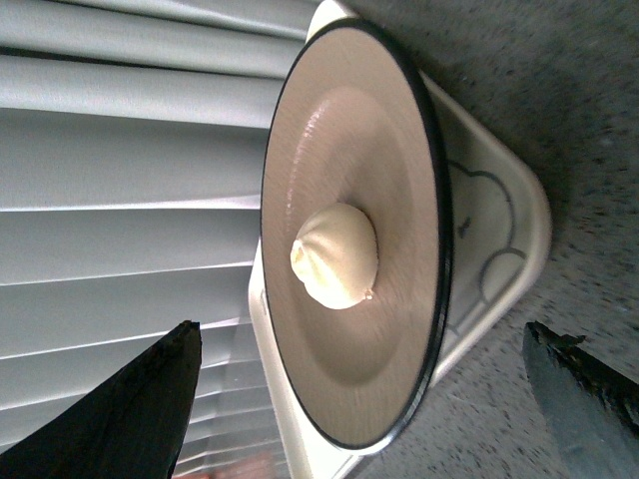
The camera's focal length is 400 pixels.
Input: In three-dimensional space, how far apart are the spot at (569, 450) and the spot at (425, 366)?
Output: 6.1 cm
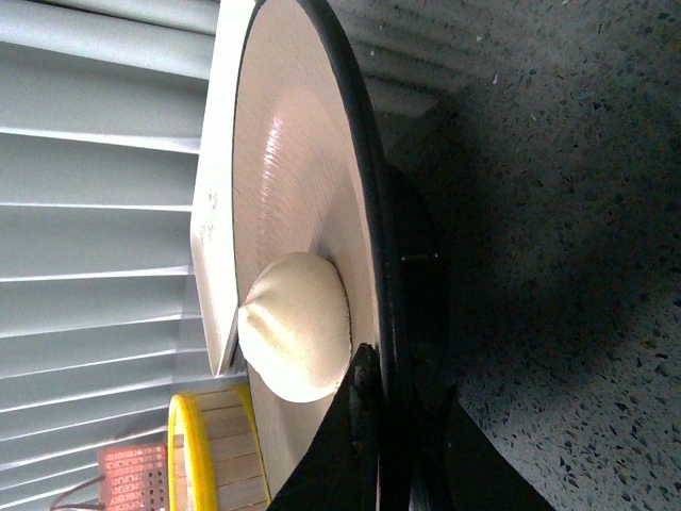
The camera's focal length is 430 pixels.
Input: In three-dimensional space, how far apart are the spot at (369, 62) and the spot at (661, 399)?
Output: 17.9 cm
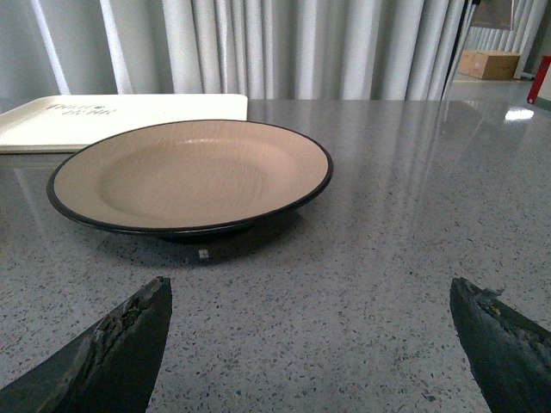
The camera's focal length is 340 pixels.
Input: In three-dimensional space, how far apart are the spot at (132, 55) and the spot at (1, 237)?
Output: 49.5 cm
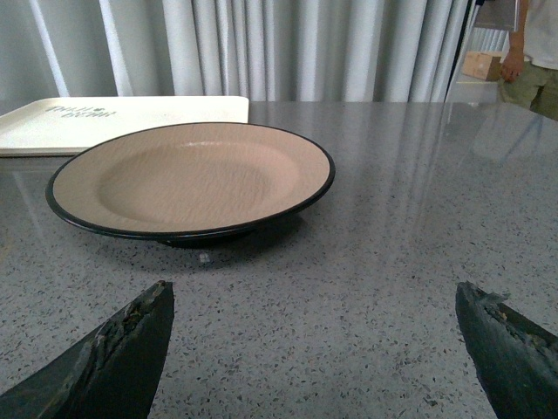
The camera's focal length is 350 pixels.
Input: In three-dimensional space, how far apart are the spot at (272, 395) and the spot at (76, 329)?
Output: 12.0 cm
